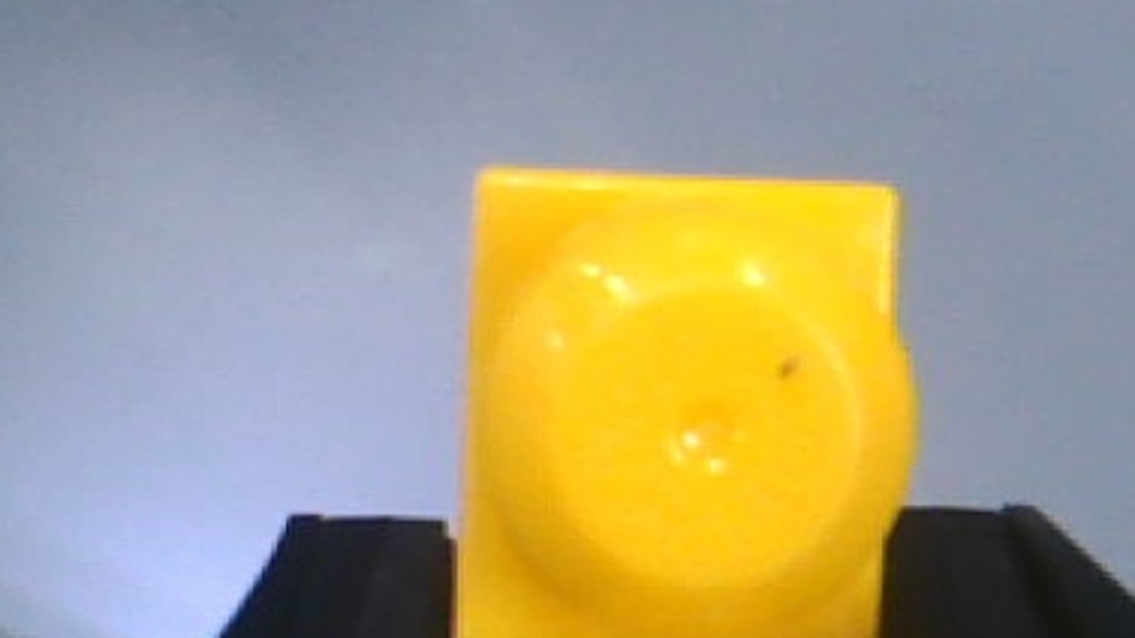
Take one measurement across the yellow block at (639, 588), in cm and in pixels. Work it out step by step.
Actual size ≈ 3.1 cm
Edge pixels: (457, 581), (875, 599)
Size in the image = sqrt((875 - 457)^2 + (599 - 581)^2) = 418 px
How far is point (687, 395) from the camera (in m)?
0.096
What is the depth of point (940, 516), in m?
0.117
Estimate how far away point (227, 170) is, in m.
1.125
